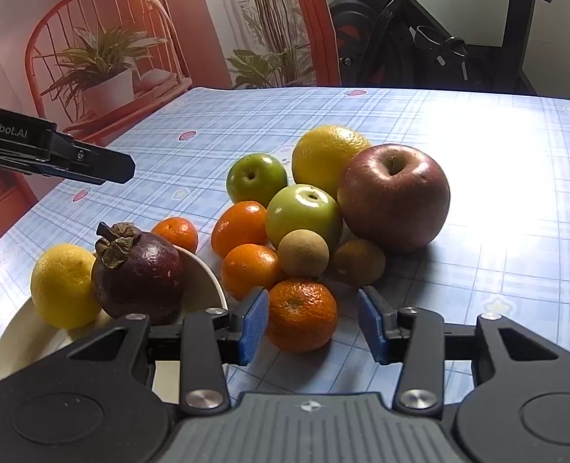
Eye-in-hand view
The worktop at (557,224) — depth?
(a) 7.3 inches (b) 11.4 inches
a
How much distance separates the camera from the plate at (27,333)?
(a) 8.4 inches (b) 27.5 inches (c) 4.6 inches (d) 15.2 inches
a
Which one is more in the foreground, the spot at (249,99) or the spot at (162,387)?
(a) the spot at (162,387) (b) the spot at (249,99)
a
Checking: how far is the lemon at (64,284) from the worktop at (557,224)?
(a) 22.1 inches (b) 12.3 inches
b
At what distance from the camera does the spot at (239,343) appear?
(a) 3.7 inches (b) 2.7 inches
a
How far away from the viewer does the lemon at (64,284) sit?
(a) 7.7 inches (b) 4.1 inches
a
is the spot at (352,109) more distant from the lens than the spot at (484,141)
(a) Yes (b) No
a
